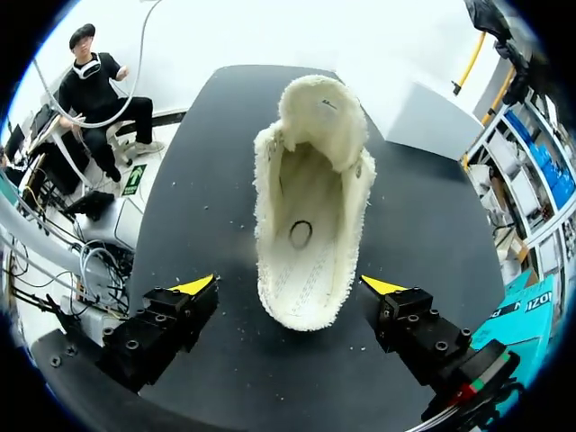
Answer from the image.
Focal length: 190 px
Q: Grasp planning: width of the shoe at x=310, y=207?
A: 7.9 cm
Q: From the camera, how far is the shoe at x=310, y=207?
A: 20.6 cm
